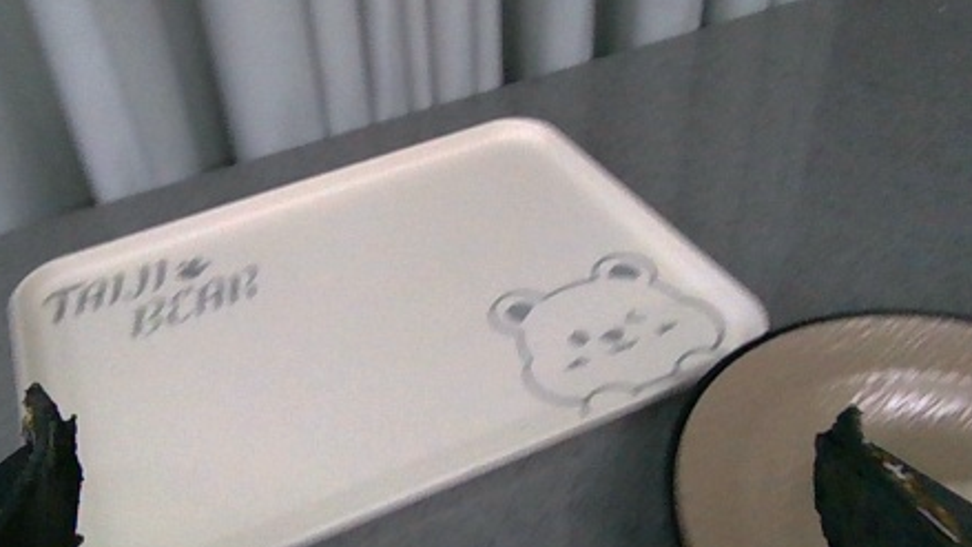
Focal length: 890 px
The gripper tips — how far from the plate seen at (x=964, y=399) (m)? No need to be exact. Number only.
0.37
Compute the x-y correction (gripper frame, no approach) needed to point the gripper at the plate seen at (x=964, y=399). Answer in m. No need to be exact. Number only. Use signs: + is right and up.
0.25, -0.16
